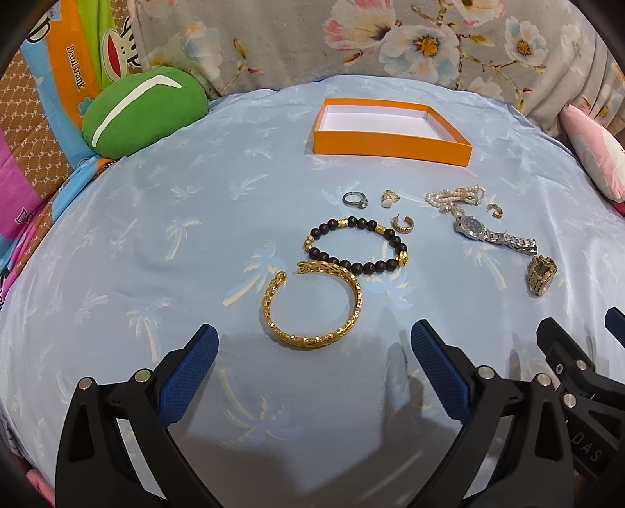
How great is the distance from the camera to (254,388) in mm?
110

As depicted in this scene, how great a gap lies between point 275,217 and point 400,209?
0.110 meters

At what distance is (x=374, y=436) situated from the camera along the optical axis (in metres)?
0.089

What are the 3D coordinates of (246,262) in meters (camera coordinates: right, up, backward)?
(-0.048, -0.006, -0.169)

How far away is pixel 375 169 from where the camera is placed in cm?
24.8

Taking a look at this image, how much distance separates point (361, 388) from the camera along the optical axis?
107 millimetres

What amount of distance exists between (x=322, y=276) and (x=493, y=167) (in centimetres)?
31.1

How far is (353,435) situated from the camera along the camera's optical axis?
90 millimetres

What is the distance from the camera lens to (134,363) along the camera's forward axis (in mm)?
115

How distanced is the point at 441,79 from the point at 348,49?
263mm

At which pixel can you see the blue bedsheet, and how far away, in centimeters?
[164, 242], 19.1 centimeters

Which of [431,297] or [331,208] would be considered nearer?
[431,297]

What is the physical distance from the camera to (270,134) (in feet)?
1.146

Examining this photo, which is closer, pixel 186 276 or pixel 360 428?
pixel 360 428

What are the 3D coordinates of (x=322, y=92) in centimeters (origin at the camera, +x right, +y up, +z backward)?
(2.3, 37.7, -46.9)

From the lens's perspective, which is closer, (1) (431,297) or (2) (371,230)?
(1) (431,297)

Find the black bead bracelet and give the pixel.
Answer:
[358,246]

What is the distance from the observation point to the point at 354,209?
0.202 metres

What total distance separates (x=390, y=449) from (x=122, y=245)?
0.929 feet

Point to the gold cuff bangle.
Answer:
[313, 305]
